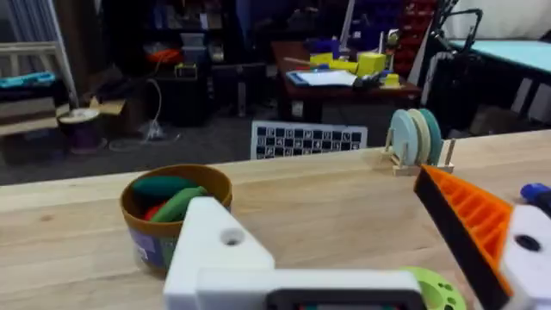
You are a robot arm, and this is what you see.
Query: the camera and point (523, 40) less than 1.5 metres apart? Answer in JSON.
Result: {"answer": false}
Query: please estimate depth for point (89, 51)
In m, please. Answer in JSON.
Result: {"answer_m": 3.40}
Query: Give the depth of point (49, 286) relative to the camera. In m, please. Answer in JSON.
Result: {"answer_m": 0.40}
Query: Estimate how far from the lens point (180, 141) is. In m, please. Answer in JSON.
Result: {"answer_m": 3.03}
